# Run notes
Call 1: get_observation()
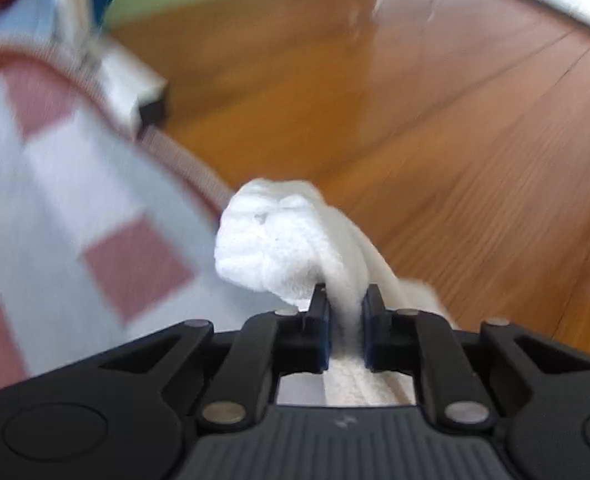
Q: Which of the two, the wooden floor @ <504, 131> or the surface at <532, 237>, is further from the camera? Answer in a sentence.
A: It would be the wooden floor @ <504, 131>.
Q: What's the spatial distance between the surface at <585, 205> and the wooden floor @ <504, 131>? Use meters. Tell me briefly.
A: Roughly 0.109 metres in a straight line.
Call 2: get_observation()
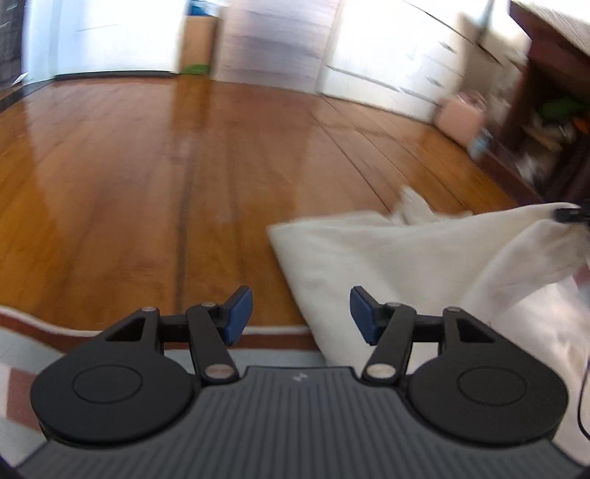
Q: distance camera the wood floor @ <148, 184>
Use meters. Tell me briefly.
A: Around 0.371 metres.
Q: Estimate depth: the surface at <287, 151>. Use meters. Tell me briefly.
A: Maybe 0.546 metres.
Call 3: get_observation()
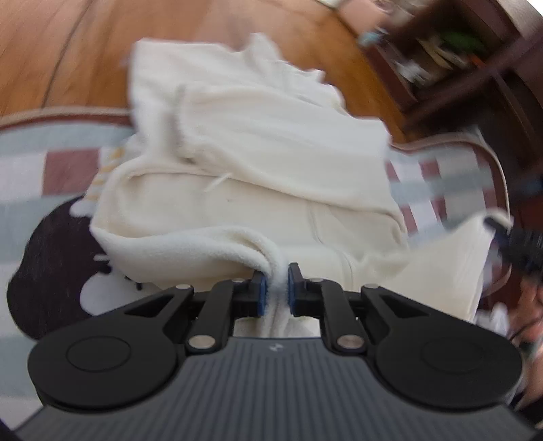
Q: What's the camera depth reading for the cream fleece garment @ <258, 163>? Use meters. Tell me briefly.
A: 0.286 metres or so.
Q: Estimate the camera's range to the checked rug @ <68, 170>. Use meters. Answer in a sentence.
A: That's 0.196 metres.
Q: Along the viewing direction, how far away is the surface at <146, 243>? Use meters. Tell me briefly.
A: Depth: 0.143 metres.
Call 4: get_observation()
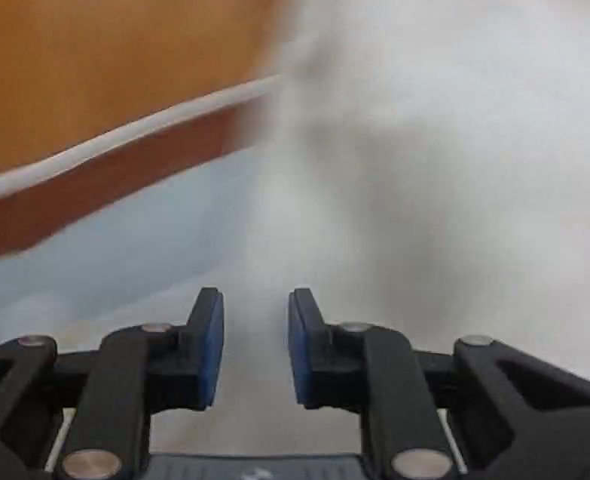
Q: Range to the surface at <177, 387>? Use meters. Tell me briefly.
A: 0.094 metres from the camera.
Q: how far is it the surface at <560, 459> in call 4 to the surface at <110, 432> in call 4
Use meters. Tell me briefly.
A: Looks like 0.060 metres.
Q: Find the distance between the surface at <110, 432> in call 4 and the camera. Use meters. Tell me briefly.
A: Roughly 0.069 metres.
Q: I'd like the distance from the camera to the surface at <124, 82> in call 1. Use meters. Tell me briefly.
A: Roughly 0.329 metres.
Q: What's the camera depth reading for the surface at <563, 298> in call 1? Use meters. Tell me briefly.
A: Roughly 0.223 metres from the viewpoint.
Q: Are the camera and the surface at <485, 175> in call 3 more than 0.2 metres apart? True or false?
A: true
